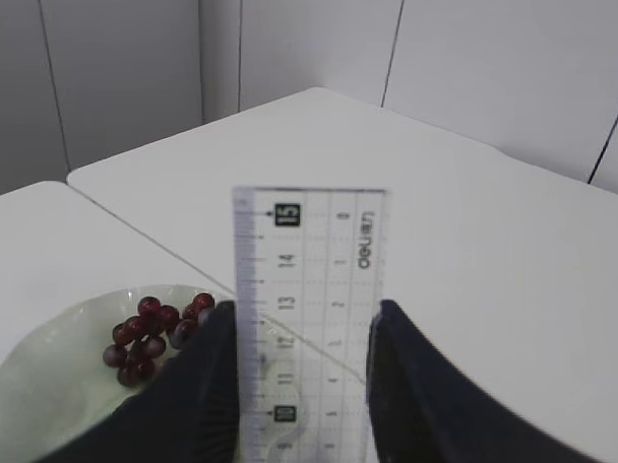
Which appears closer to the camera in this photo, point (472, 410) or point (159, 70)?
point (472, 410)

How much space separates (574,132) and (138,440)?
2.902 ft

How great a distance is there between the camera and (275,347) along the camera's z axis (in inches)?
4.35

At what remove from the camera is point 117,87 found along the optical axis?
109.5cm

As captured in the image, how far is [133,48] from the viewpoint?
42.50 inches

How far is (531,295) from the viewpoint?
0.547 metres

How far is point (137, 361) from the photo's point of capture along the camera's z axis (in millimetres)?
410

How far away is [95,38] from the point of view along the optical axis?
0.993 metres

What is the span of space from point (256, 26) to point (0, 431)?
0.981 m

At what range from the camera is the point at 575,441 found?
15.84 inches

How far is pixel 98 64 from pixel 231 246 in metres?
0.667

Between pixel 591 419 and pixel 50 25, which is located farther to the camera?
pixel 50 25

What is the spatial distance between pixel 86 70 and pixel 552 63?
2.860 feet

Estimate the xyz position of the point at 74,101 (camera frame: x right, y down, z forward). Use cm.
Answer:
(-48.4, -27.0, 102.7)

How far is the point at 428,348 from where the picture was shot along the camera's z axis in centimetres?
9.5

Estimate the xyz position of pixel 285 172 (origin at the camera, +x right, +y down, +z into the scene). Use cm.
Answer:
(-3.6, -9.0, 75.4)

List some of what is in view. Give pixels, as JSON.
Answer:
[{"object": "clear ruler", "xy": [308, 291]}]

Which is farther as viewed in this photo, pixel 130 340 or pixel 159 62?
pixel 159 62
